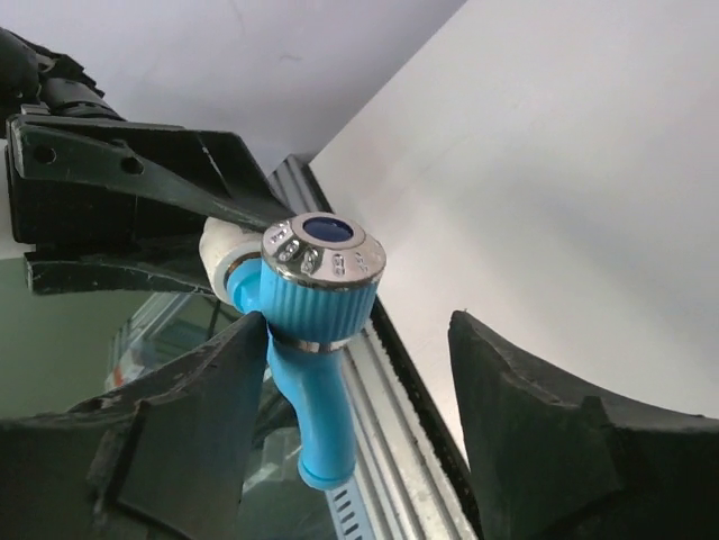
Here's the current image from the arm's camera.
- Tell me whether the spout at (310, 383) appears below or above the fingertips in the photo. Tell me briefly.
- In the photo, the spout at (310, 383) is below the fingertips.
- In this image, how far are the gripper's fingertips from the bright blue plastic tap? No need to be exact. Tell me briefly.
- Roughly 3 cm.
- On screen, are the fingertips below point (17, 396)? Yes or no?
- No.
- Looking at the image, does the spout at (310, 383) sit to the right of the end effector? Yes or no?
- No.
